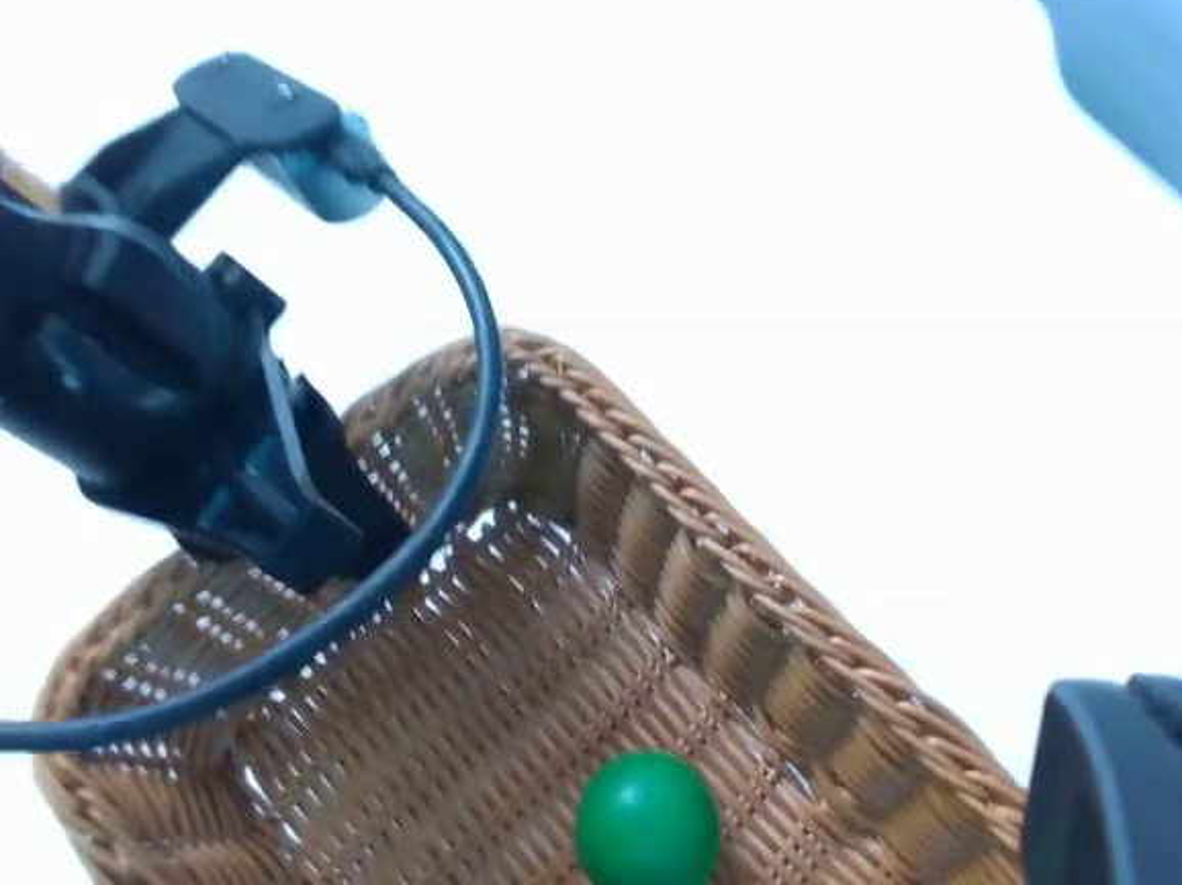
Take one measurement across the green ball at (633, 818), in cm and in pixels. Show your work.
Real span ≈ 4.5 cm
Endpoints: (577, 818), (718, 818)
Apparent span = 718 − 577 = 141 px
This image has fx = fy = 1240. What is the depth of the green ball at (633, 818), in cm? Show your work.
Distance = focal length × real span / apparent span = 1240 × 4.5 / 141 = 39.6 cm
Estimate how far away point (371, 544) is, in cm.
39.1
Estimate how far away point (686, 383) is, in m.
0.526
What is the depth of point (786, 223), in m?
0.555
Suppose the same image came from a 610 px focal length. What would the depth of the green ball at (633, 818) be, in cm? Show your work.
Distance = focal length × real span / apparent span = 610 × 4.5 / 141 = 19.5 cm
